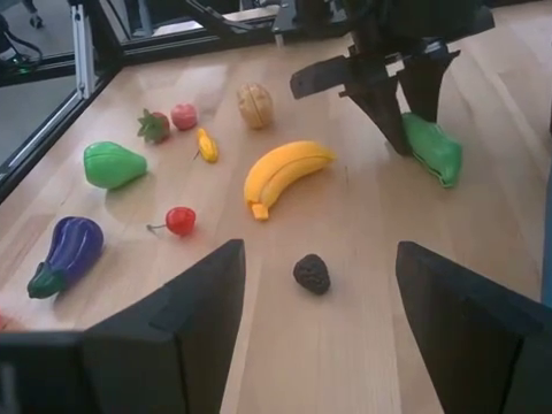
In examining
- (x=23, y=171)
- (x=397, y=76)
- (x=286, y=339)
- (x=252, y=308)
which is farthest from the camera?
(x=23, y=171)

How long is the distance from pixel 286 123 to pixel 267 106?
0.031m

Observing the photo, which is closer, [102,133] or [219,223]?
[219,223]

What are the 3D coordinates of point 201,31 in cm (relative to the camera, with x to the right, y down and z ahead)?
(-12.9, -30.5, 64.9)

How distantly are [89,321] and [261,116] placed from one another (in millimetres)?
260

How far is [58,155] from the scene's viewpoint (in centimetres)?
49.3

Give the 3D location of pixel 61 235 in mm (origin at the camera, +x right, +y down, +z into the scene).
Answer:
(-181, 24, 318)

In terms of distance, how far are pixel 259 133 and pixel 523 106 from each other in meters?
0.274

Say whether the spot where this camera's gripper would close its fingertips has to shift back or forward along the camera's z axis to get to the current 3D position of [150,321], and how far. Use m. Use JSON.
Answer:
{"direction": "back", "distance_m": 0.048}

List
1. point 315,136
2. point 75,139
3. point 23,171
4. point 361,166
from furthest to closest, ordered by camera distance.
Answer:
point 75,139 → point 23,171 → point 315,136 → point 361,166

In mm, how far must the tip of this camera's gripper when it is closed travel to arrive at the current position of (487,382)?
51

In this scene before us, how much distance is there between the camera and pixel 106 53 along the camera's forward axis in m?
0.653

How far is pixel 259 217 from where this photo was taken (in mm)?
320

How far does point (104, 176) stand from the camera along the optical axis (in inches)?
15.07

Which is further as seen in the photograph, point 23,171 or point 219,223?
point 23,171

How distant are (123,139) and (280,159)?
0.256 m

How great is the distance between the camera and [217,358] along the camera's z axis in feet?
0.260

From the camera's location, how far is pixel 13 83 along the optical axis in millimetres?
723

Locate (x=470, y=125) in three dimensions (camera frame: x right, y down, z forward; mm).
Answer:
(191, -79, 359)

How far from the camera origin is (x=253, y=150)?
406 mm

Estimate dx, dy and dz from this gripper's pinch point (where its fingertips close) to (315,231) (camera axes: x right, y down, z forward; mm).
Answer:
(19, 2, 197)

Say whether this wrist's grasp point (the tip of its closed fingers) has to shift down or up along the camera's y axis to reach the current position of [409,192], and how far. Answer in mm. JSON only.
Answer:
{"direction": "up", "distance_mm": 30}

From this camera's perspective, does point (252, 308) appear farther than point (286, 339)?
Yes

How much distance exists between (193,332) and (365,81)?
0.286 meters

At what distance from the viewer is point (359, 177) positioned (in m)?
0.342

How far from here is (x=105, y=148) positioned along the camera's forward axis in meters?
0.383

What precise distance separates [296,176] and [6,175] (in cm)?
37.7
